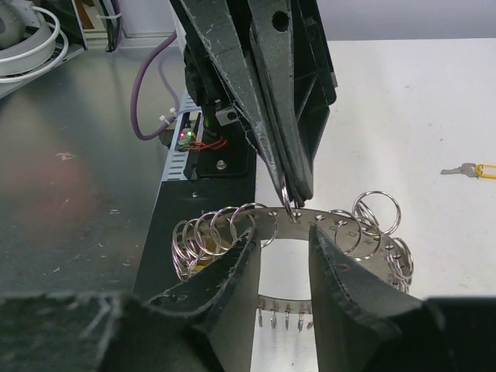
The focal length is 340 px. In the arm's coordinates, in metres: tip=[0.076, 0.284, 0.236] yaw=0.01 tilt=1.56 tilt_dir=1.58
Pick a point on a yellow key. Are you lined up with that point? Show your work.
Yellow key: pixel (491, 171)
Where the gripper would land if lowered straight down: (290, 362)
Error right in the image ≈ 0.276 m
Error up in the image ≈ 0.235 m
Image right, in the arm's axes = (cos(yaw), sin(yaw)) = (cos(0.01), sin(0.01)) = (1.000, 0.010)
Image up, in the arm's axes = (-sin(yaw), cos(yaw)) = (-0.010, 1.000)
Move = error right × image right + error up × image up = 0.276 × (1.000, 0.010) + 0.235 × (-0.010, 1.000) = (0.274, 0.238) m
Target = tip + move = (0.076, 0.284) + (0.274, 0.238) = (0.350, 0.522) m
Distance to move = √(0.274² + 0.238²) = 0.363 m
Lined up (within 0.02 m)? 0.363 ≥ 0.02, so no
